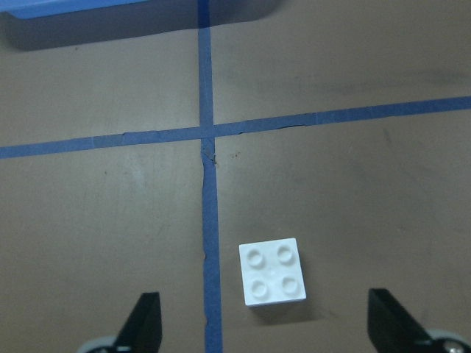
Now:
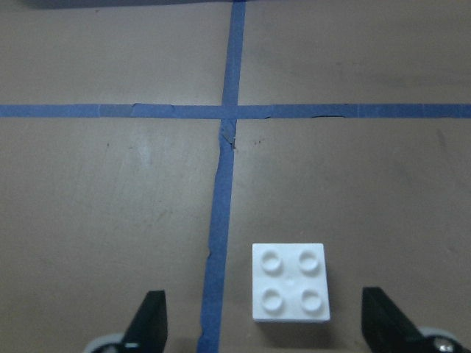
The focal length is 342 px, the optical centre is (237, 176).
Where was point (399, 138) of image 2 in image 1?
[353, 139]
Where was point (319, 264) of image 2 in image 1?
[294, 255]
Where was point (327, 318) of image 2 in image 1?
[304, 296]
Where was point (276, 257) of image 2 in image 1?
[258, 254]
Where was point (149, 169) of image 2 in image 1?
[145, 190]
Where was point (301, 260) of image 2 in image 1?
[279, 254]
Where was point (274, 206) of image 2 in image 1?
[254, 209]
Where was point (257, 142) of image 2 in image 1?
[234, 155]
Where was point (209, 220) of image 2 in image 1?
[201, 228]
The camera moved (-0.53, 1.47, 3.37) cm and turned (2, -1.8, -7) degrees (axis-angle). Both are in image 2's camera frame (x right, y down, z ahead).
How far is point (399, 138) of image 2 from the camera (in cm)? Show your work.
Same point in image 1: (353, 139)
Lens distortion: small
Corrected for the turn = (353, 139) rotated by (-2, 1.8, 7) degrees = (368, 166)
Parallax in x = 368 - 399 = -31 px
Pixels from centre = 368 - 237 = 131 px
Depth = (focal length * move right - pixels from centre * move ahead) / parallax = (342 * (-0.53) - 131 * 3.37) / (-31) = (-181.26 - 441.47) / (-31) = -622.73 / (-31) = 20.1 cm
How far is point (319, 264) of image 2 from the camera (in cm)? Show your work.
Same point in image 1: (294, 255)
Lens distortion: small
Corrected for the turn = (294, 255) rotated by (-2, 1.8, 7) degrees = (295, 275)
Parallax in x = 295 - 319 = -24 px
Pixels from centre = 295 - 237 = 58 px
Depth = (focal length * move right - pixels from centre * move ahead) / parallax = (342 * (-0.53) - 58 * 3.37) / (-24) = (-181.26 - 195.46) / (-24) = -376.72 / (-24) = 15.7 cm
